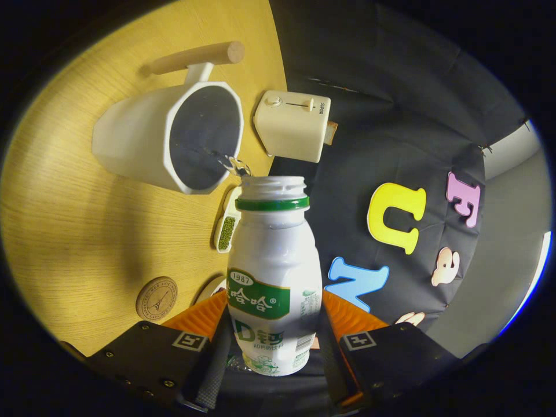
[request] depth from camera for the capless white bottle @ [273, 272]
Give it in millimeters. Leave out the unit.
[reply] 83
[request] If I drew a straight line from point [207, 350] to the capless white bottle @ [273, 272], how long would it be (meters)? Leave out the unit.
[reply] 0.056
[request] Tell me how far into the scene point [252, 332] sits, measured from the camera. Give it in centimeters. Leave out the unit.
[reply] 8.9
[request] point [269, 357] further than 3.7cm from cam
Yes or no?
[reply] Yes
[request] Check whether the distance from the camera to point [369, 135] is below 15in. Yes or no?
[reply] No
